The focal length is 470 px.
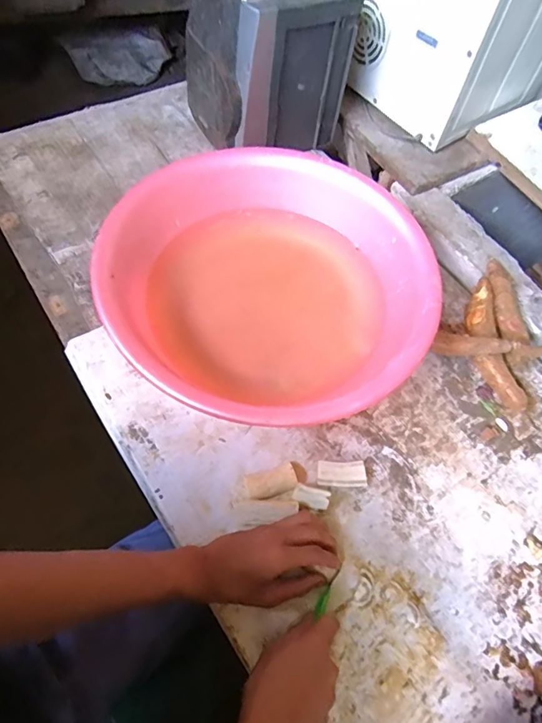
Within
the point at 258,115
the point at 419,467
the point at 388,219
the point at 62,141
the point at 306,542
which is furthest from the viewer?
the point at 62,141

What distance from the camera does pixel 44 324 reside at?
1288 mm

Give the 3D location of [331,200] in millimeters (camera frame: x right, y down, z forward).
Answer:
(90, -237, 684)

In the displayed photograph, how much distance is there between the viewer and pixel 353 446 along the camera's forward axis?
1.922 feet

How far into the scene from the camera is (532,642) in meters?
0.496

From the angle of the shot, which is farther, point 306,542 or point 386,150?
point 386,150

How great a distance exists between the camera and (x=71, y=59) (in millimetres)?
1783

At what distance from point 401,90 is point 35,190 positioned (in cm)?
64.5

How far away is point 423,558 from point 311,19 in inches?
28.78

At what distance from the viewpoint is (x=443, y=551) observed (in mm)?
533

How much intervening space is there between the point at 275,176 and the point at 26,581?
0.583 metres

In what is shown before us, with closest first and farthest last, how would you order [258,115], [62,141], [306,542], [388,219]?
[306,542] < [388,219] < [258,115] < [62,141]

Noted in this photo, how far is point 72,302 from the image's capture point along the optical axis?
2.138ft

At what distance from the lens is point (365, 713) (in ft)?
1.485

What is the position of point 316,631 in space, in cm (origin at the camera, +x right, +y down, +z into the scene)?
(4.2, 25.2, 43.4)

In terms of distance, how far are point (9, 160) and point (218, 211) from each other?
383mm

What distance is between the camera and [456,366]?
0.655m

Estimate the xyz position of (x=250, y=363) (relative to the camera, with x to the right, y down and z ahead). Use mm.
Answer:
(-28, 3, 620)

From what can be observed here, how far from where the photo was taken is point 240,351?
62.9 centimetres

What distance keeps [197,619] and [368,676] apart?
0.680 feet

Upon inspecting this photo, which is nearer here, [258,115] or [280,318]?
[280,318]

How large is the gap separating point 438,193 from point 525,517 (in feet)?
1.746

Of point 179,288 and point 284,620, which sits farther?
point 179,288
